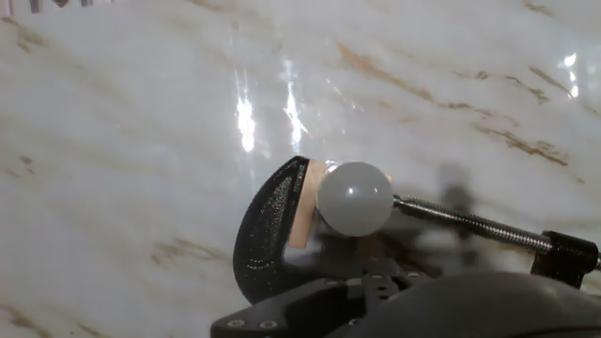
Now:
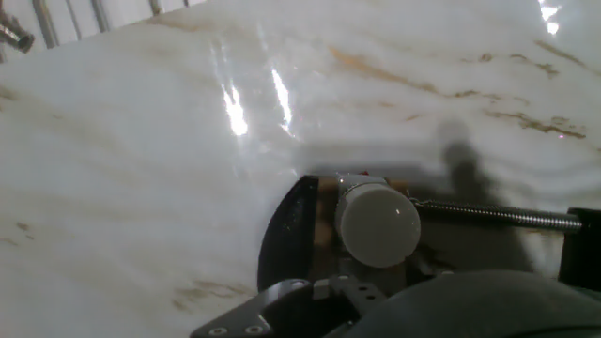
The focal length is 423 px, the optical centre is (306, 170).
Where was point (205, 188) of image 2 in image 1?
[202, 156]
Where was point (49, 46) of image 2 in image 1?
[83, 4]
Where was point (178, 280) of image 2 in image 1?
[163, 239]
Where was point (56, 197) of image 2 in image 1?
[64, 142]
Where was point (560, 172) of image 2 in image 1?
[539, 194]
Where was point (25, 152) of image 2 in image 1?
[43, 96]
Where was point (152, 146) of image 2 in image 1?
[160, 110]
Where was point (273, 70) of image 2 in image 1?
[285, 58]
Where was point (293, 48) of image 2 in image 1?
[305, 39]
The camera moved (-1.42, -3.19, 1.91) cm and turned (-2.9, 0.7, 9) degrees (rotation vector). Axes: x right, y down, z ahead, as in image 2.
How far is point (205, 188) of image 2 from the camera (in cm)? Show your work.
Same point in image 1: (202, 156)
Lens distortion: small
Without the rotation = (202, 156) rotated by (2.9, -0.7, -9) degrees = (194, 151)
Parallax in y = 151 - 188 = -37 px
Pixels from centre = 151 - 170 = -19 px
Depth = (focal length · move down - pixels from centre · move ahead) / parallax = (423 · (-3.19) - (-19) · 1.91) / (-37) = (-1349.37 - (-36.29)) / (-37) = -1313.08 / (-37) = 35.5 cm
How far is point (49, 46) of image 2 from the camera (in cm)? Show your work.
Same point in image 1: (83, 4)
Lens distortion: small
Without the rotation = (83, 4) rotated by (2.9, -0.7, -9) degrees = (46, 16)
Parallax in y = 16 - 46 = -30 px
Pixels from centre = 16 - 170 = -154 px
Depth = (focal length · move down - pixels from centre · move ahead) / parallax = (423 · (-3.19) - (-154) · 1.91) / (-30) = (-1349.37 - (-294.14)) / (-30) = -1055.23 / (-30) = 35.2 cm
